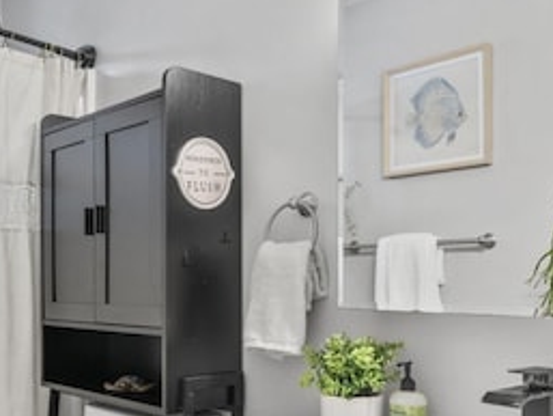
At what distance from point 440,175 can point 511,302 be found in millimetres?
286

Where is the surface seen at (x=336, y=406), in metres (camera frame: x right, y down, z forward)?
(0.12, 0.40, 1.37)

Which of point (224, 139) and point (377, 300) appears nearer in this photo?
point (377, 300)

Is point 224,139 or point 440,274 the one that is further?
point 224,139

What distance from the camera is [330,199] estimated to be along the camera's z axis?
5.42ft

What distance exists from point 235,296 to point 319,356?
43 centimetres

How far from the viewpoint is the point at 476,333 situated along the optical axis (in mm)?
1394

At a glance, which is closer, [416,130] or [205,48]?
[416,130]

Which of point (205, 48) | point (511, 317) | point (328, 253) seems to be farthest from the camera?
point (205, 48)

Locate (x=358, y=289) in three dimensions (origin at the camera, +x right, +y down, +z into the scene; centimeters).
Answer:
(17, 18, 153)

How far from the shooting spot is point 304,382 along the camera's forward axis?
1.45 m

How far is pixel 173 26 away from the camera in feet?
6.90

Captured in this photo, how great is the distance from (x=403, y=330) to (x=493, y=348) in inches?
7.7

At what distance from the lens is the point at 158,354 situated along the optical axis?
2.02 m

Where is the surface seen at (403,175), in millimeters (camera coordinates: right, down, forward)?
(254, -59, 1486)

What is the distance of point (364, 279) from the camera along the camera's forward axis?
1.53m

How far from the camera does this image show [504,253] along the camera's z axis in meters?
1.33

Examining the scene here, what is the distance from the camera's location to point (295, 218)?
1.73 metres

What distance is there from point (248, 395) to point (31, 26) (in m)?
1.78

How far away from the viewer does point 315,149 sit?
1699 mm

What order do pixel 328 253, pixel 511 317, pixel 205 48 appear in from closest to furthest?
pixel 511 317 < pixel 328 253 < pixel 205 48

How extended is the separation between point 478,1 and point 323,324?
75 centimetres

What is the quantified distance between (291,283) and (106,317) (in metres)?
0.56
